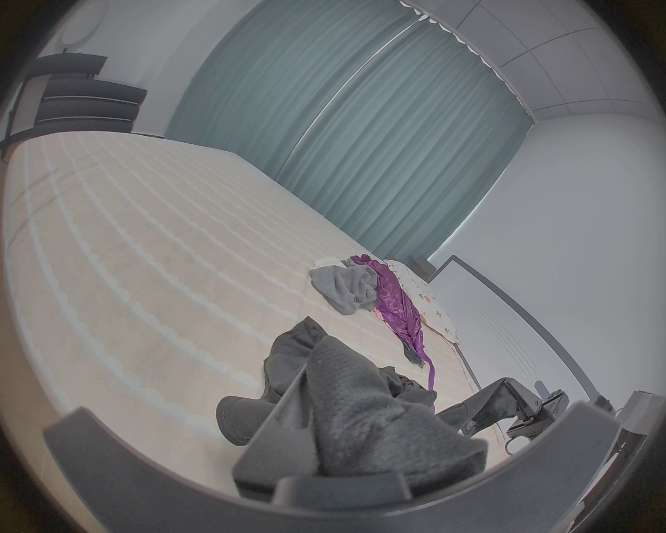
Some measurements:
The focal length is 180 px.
1. How far away does the spot at (x=403, y=344) sit from the point where this was shot? Use a full sentence.
The spot at (x=403, y=344) lies at roughly 55.9 cm from the camera.
2. How far is the spot at (x=358, y=281) from me, looking through this camera? Use a full sentence.
The range from the camera to the spot at (x=358, y=281) is 49.9 cm.
3. Of the two, the spot at (x=411, y=345) and the spot at (x=261, y=144), which one is farther back? Use a full sentence.
For the spot at (x=411, y=345) versus the spot at (x=261, y=144), the deeper object is the spot at (x=261, y=144).
4. Could you estimate how far the spot at (x=470, y=371) is from the camera? Use a full sentence.
From the lens, the spot at (x=470, y=371) is about 72.6 cm away.
5. Depth of the spot at (x=313, y=235) from the viewer? Use a full sentence.
In this image, the depth of the spot at (x=313, y=235) is roughly 84.1 cm.
6. Where along the depth axis is the spot at (x=441, y=128), counting from the camera? Use a full sentence.
In this image, the depth of the spot at (x=441, y=128) is roughly 123.5 cm.
7. Calculate the distance from the spot at (x=358, y=281) to the spot at (x=403, y=344). Use a full sentence.
The distance from the spot at (x=358, y=281) to the spot at (x=403, y=344) is 28.6 cm.
